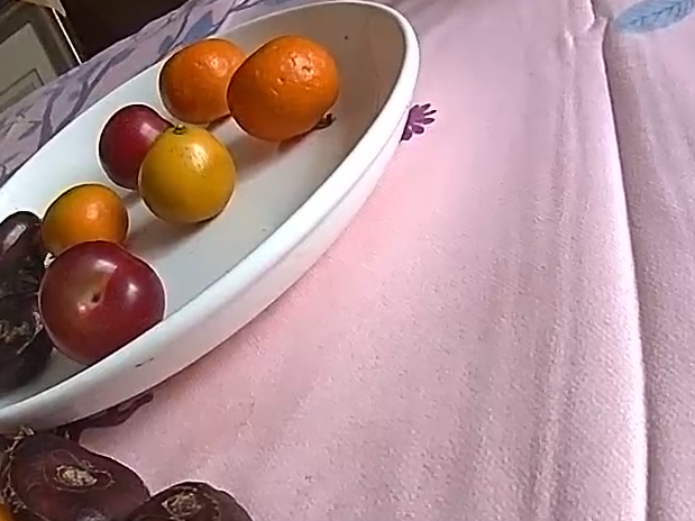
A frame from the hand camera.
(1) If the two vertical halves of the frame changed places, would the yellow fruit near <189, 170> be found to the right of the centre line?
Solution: Yes.
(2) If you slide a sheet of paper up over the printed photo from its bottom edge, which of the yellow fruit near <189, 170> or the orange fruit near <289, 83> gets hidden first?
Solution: The yellow fruit.
